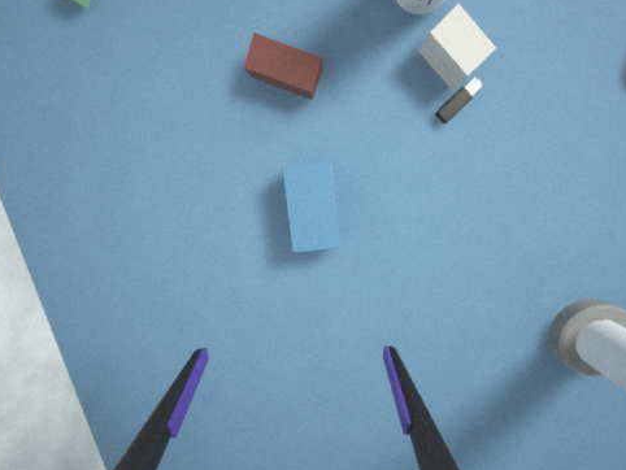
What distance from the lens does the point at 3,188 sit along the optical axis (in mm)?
374

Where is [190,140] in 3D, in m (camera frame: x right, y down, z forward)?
(-0.143, -0.110, 0.348)

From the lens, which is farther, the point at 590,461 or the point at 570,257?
the point at 590,461

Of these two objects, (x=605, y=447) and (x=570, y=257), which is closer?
(x=570, y=257)

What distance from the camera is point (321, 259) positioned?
36.1 centimetres

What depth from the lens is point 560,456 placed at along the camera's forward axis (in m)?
0.385

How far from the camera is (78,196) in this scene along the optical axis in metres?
0.369

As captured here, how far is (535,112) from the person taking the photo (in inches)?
12.47

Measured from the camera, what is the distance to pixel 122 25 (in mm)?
331

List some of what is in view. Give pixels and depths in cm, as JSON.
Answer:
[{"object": "block", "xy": [311, 207], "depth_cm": 31.1}, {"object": "plug", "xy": [457, 101], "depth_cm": 31.0}]

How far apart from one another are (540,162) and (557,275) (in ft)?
0.445

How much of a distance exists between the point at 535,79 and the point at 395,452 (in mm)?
489

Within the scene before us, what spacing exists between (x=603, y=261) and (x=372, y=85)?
0.338m

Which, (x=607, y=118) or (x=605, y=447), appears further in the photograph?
(x=605, y=447)

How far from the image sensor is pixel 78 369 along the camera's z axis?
0.411 metres

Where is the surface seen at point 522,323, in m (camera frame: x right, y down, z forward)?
(0.259, 0.110, 0.358)

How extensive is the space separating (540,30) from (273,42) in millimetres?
278

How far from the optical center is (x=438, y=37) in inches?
10.86
